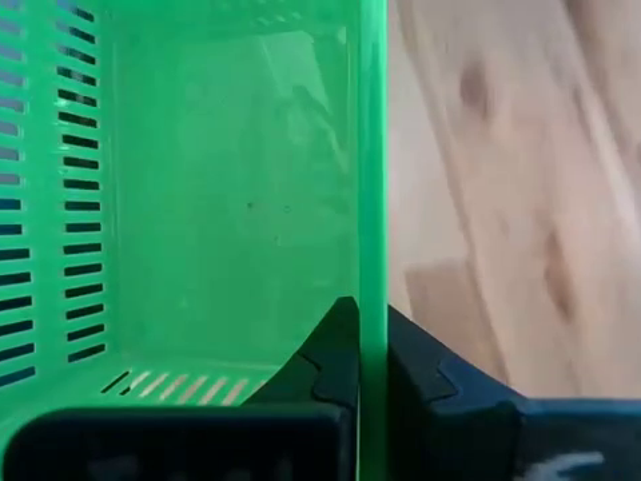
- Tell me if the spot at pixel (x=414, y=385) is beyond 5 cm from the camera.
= yes
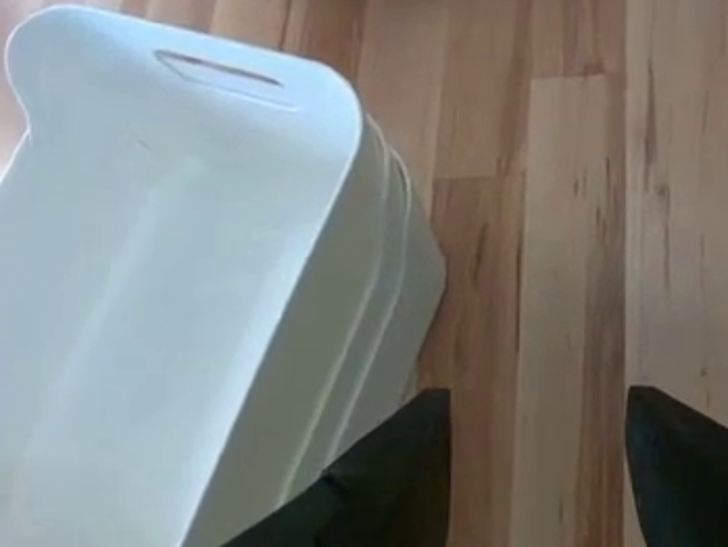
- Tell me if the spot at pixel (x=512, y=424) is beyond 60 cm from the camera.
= no
